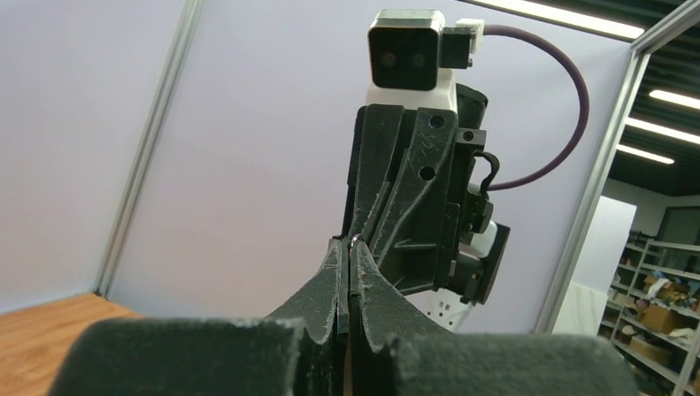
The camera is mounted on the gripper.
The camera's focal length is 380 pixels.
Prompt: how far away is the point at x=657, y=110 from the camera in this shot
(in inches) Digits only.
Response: 148

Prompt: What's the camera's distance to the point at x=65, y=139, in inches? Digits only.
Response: 30

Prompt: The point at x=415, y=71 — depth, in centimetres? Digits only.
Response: 23

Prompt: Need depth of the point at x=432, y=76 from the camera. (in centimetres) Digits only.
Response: 23

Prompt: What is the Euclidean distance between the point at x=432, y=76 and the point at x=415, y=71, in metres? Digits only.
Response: 0.01

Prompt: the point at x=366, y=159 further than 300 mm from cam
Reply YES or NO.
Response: NO

